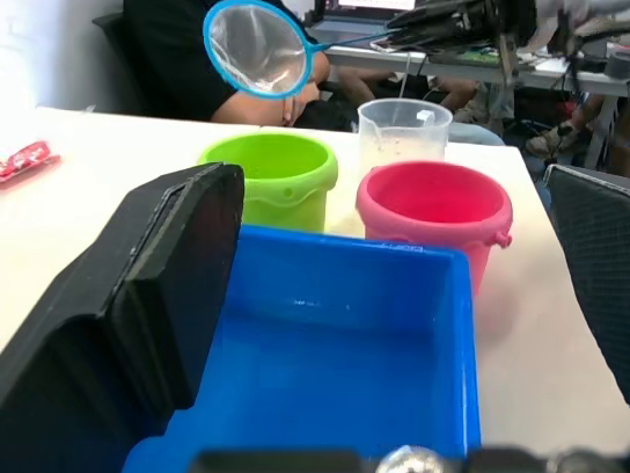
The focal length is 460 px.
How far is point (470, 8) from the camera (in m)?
0.343
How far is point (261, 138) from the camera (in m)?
0.416
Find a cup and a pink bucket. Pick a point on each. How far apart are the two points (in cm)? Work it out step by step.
Cup: at (273, 197), depth ≈ 33.1 cm
Pink bucket: at (425, 203), depth ≈ 39.0 cm
Offset across the image ≈ 11.7 cm
Depth offset = 39.0 - 33.1 = 5.9 cm
Distance = √(offset across the image² + depth offset²) = √(11.7² + 5.9²) = 13.1 cm
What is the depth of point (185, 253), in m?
0.066
